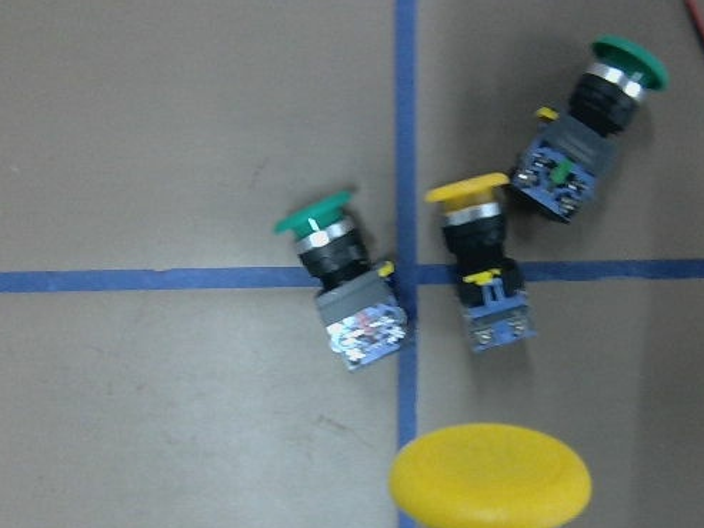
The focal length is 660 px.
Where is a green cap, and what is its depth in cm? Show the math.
Location: (614, 50)
Opposite edges: (599, 39), (667, 83)
Apparent size = sqrt((667 - 599)^2 + (83 - 39)^2) = 81 px
Real size: about 3.5 cm
Distance from the camera = focal length * real size / apparent size = 660 * 3.5 / 81 = 28.5 cm
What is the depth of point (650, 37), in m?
0.31
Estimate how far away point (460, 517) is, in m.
0.12
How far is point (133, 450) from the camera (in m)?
0.33
